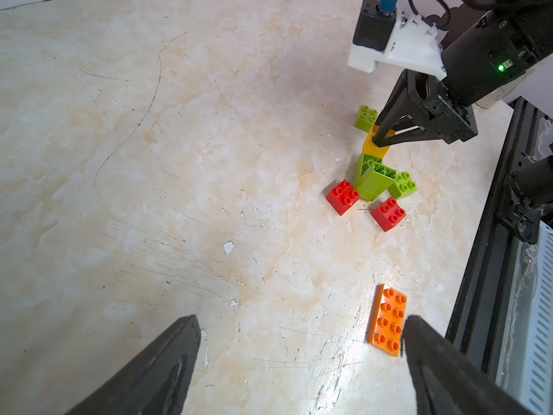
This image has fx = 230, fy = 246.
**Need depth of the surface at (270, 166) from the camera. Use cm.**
31.8 centimeters.

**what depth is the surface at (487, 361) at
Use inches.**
10.3 inches.

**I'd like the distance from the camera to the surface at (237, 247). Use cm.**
26.9 centimeters.

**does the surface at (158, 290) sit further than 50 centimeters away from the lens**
No.

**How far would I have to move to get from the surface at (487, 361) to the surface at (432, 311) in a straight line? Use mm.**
79 millimeters.

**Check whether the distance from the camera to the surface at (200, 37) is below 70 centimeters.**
Yes.

